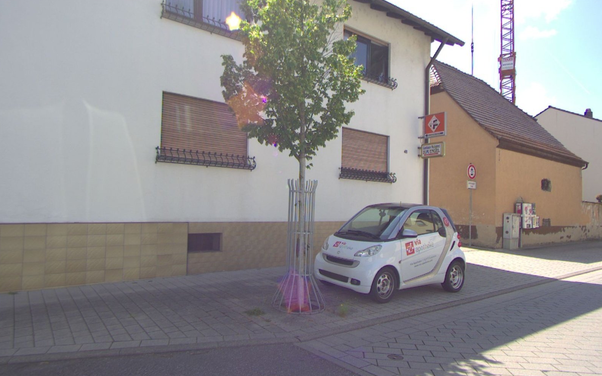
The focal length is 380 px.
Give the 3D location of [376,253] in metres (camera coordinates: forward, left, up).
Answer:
(5.96, -1.17, -0.99)

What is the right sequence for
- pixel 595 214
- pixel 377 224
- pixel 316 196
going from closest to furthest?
1. pixel 377 224
2. pixel 316 196
3. pixel 595 214

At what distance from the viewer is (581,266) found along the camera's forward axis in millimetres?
10765

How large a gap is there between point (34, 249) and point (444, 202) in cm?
1550

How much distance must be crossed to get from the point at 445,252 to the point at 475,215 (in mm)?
10074

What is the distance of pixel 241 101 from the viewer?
518 centimetres

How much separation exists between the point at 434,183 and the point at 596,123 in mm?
20413

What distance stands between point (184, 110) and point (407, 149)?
23.7 feet

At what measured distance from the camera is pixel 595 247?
16.2 m

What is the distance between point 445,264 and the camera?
23.2ft

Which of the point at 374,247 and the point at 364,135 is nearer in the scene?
the point at 374,247

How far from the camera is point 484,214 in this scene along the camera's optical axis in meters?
15.6

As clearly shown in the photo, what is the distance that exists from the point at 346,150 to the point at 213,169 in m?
4.14

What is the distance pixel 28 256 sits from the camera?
5850 mm

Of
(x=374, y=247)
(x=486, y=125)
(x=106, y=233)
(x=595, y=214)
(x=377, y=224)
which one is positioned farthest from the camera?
(x=595, y=214)

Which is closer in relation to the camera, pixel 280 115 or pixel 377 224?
pixel 280 115

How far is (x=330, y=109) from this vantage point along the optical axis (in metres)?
6.25

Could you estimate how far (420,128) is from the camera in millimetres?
12439

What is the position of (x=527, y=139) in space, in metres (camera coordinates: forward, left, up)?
(17.84, -10.44, 2.17)

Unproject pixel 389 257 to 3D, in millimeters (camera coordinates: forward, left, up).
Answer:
(6094, -1408, -1068)

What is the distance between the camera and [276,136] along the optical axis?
5.73m

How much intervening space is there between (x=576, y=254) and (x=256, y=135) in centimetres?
1356
